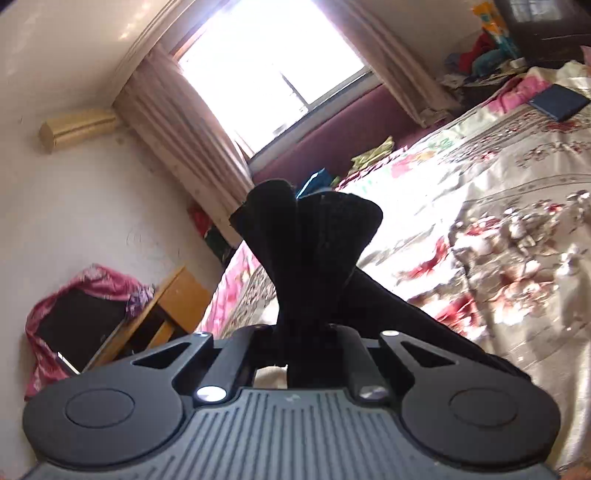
* **depth reading for the surface at (124, 225):** 1.92 m
* **the surface at (190, 295) depth from viewpoint:** 1.54 m
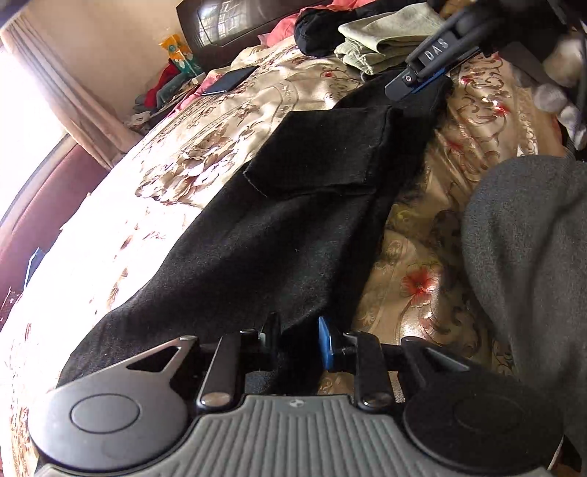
* **depth reading for the surface at (392, 68):** 0.36 m
* **the surface at (215, 218) depth from viewpoint:** 0.23 m
